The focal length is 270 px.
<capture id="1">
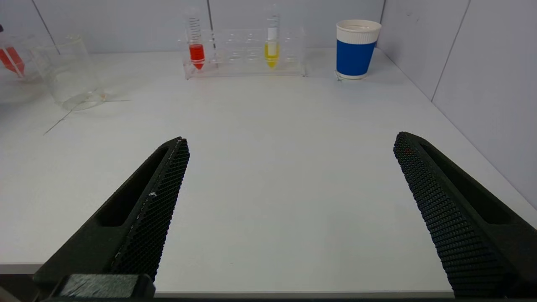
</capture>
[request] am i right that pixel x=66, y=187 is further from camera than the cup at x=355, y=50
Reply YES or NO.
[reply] NO
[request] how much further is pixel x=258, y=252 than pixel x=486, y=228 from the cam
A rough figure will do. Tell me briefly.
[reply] Roughly 16 cm.
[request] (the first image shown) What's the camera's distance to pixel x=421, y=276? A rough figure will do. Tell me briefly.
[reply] 22 cm, roughly.
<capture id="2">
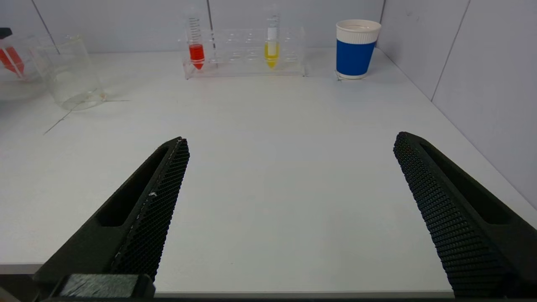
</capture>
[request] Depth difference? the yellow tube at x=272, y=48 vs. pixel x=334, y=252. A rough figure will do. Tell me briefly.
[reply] Something like 27 cm.
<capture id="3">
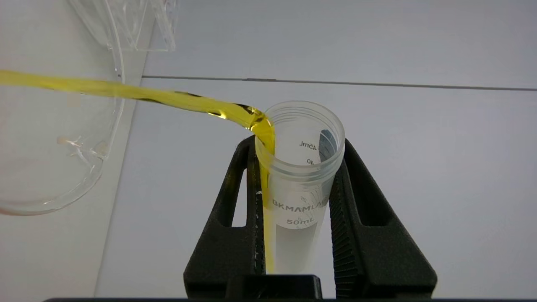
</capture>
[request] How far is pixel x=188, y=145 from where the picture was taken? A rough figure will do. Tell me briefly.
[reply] It's 35 cm away.
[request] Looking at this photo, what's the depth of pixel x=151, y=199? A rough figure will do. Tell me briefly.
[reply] Maybe 32 cm.
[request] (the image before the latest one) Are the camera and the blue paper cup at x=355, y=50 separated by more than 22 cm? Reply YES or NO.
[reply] YES
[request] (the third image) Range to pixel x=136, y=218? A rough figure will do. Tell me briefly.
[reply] Its depth is about 31 cm.
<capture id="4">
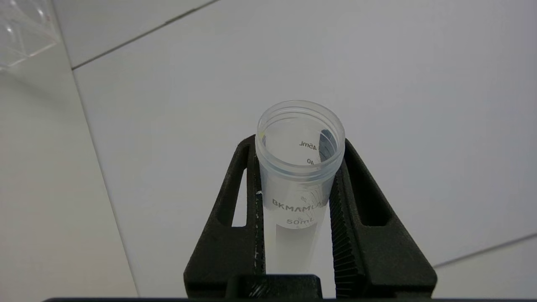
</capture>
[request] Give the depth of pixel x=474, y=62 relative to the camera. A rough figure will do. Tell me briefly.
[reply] Estimated at 29 cm.
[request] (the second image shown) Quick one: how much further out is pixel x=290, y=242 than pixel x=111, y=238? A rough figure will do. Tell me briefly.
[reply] The gap is 17 cm.
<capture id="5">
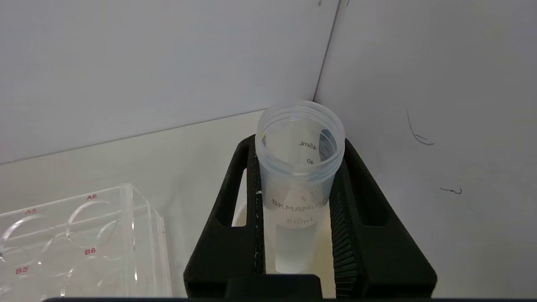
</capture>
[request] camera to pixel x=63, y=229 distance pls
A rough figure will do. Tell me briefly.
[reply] Maybe 18 cm.
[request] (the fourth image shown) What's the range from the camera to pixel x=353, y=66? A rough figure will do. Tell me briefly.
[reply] Maybe 31 cm.
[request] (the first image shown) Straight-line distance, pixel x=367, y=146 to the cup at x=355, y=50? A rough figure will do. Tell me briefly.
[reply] Looks like 21 cm.
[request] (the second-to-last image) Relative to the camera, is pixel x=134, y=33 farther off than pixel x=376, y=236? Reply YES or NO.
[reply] YES
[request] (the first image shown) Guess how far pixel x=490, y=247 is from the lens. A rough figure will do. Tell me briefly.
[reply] 7 cm or so.
